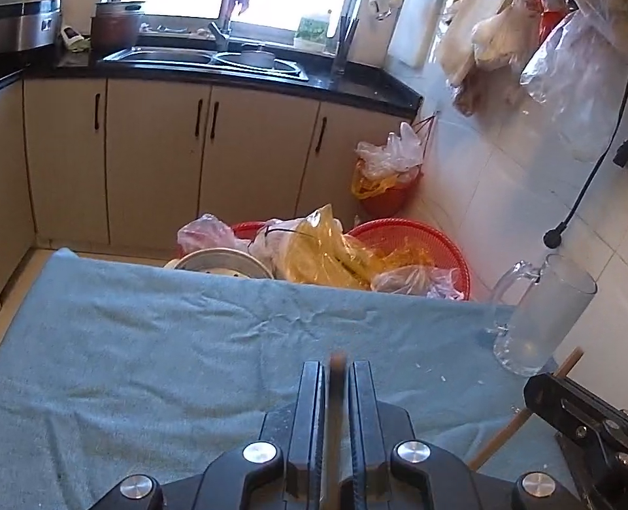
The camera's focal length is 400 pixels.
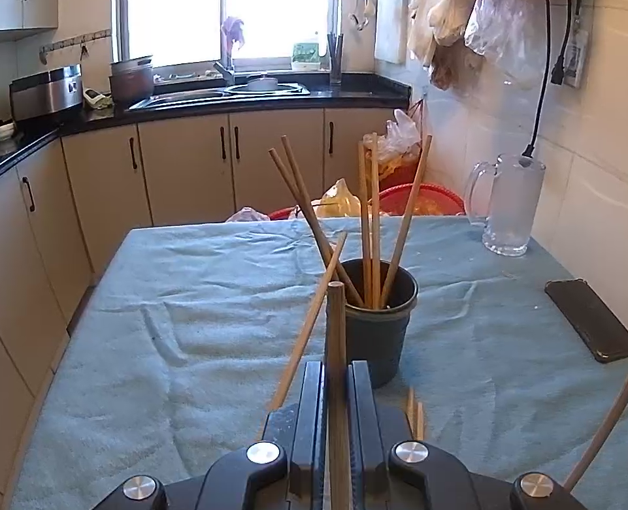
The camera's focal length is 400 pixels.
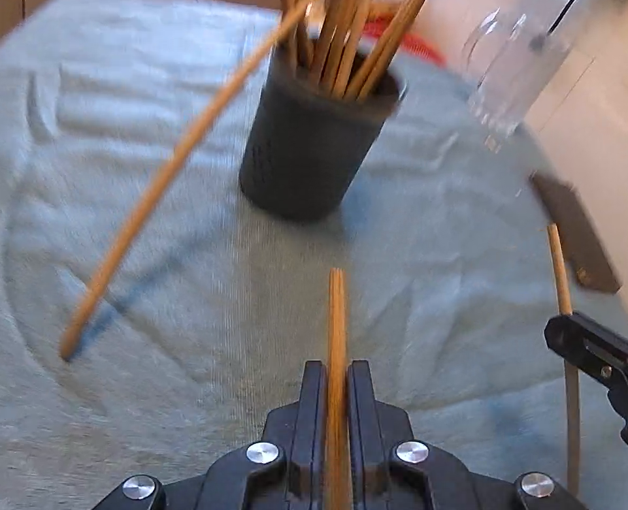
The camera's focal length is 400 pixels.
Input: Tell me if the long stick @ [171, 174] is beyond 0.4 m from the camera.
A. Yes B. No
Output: B
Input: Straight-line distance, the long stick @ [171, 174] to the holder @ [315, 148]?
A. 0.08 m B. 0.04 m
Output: A
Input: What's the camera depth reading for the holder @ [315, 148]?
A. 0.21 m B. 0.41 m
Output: A
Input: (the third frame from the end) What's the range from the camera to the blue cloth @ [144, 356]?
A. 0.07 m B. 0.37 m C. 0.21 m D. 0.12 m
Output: B
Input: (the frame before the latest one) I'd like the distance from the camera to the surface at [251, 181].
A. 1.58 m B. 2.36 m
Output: A
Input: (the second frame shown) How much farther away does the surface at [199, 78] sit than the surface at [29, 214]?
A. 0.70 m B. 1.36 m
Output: A
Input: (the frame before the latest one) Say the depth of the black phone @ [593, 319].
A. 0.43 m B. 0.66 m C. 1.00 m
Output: A
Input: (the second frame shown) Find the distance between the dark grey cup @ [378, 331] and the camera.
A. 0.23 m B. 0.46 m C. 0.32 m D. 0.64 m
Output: C
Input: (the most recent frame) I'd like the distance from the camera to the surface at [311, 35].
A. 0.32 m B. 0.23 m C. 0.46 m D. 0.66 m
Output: B
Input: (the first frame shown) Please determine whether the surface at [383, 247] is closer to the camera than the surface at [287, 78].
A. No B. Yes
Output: B
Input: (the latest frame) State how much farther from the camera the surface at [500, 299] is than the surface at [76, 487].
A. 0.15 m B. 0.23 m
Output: A
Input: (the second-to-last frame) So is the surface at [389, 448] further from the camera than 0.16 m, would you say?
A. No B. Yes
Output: A
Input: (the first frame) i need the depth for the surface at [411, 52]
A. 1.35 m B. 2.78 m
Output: A
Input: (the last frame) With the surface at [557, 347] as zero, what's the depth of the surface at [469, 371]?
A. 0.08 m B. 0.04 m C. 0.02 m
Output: A
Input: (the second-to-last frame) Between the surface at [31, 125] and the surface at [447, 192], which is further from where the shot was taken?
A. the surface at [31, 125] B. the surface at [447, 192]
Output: A
